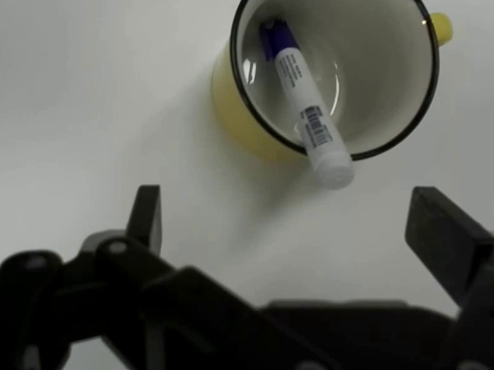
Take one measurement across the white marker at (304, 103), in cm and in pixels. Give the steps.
Physical size ~ 1.4 cm
Endpoints: (292, 109), (321, 97)
Size in the image = sqrt((321 - 292)**2 + (109 - 97)**2) = 31 px
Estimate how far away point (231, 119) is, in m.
0.264
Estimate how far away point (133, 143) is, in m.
0.274
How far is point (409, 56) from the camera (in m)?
0.223
